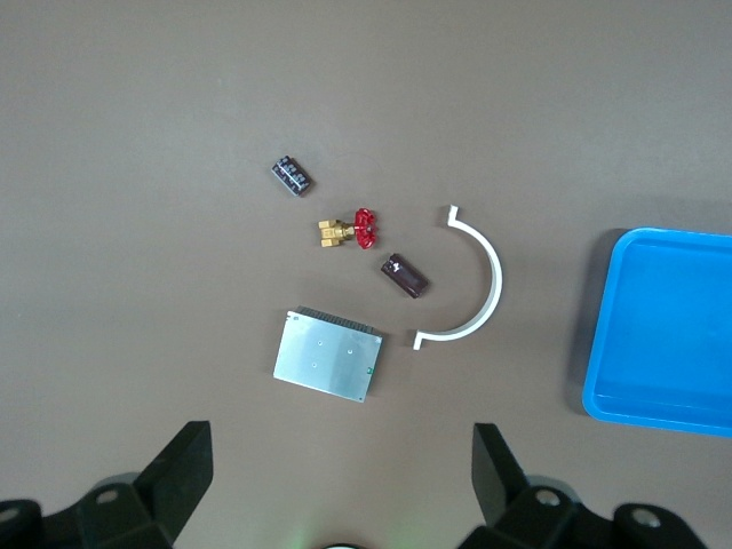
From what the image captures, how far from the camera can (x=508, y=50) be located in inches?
21.50

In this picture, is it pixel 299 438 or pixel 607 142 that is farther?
pixel 299 438

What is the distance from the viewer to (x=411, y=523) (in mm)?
676

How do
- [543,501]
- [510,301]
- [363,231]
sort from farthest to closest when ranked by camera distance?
[510,301], [363,231], [543,501]

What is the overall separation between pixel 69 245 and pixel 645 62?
0.805m

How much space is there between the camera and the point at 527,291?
59.9 cm

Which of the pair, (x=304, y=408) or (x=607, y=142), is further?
(x=304, y=408)

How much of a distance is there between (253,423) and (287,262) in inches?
9.93

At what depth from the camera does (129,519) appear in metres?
0.095

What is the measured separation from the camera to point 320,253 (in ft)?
1.999

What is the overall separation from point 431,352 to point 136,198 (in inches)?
18.29

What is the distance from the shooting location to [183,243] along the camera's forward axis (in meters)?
0.620

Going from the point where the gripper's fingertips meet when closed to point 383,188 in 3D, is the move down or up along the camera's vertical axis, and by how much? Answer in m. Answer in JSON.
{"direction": "up", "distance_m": 0.183}

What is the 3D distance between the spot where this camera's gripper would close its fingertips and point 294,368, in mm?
452

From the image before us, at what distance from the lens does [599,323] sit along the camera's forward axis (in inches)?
22.38

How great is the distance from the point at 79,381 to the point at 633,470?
83.3cm

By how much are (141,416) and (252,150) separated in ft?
1.433

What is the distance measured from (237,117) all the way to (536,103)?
0.387m

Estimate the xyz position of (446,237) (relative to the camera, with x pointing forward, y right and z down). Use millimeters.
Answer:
(594, 103, -56)

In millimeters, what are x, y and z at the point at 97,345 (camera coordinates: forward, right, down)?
(657, -406, 100)

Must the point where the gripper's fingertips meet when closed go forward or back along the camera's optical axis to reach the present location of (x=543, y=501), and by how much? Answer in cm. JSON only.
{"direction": "back", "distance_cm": 6.1}

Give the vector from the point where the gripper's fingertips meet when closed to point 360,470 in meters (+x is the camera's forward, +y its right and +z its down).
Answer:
(0.501, -0.003, 0.226)

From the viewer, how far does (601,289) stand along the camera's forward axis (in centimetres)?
59.2

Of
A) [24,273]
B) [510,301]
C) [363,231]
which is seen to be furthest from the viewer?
[24,273]

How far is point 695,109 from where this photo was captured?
544 mm

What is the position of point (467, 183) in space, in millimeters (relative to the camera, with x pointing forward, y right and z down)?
(579, 127, -125)
